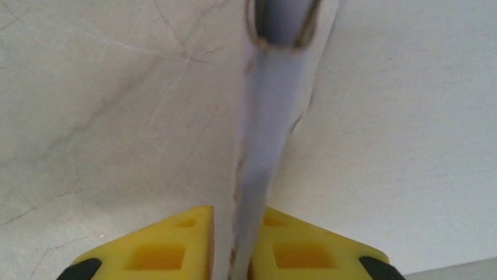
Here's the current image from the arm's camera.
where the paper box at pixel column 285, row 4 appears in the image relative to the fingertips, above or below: above
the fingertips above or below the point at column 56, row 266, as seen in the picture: above
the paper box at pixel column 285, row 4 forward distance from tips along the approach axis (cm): 5.2
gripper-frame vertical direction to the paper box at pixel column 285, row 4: up
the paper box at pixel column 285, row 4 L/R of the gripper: right
